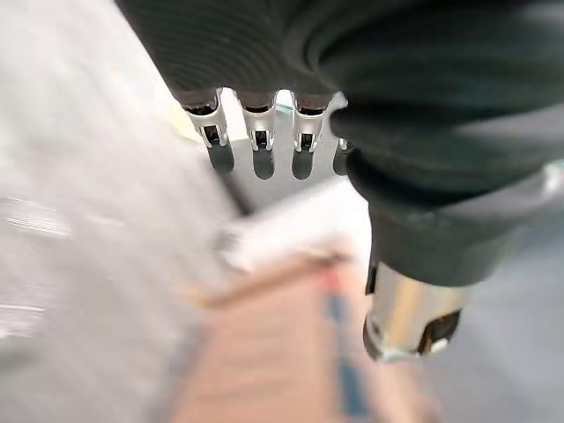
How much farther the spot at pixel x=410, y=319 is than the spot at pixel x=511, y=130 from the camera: 8 cm.
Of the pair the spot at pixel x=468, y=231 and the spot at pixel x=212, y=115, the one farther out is the spot at pixel x=212, y=115.
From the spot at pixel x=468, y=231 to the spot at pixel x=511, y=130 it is 2 cm.
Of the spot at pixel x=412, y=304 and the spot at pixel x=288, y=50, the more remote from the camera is the spot at pixel x=412, y=304.
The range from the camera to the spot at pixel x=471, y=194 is 6 cm.
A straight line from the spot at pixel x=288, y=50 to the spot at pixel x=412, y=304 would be 12 cm long.
